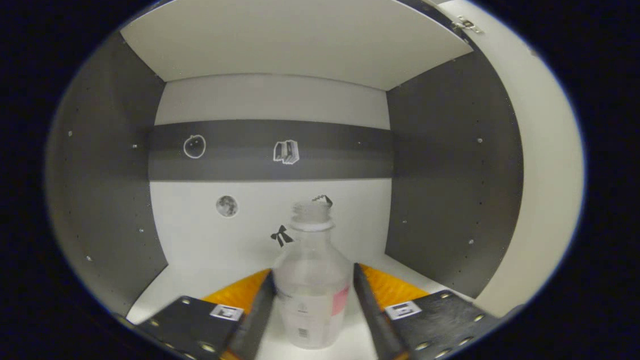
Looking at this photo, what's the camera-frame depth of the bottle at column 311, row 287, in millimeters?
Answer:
Maybe 108 mm.
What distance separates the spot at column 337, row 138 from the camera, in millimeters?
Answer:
The spot at column 337, row 138 sits about 338 mm away.
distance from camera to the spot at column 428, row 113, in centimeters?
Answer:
Approximately 26.8 cm.
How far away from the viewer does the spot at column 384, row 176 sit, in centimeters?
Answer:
Approximately 37.8 cm.
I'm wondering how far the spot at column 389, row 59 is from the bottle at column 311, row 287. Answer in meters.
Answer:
roughly 0.369 m
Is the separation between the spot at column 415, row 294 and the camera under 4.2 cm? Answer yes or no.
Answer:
no
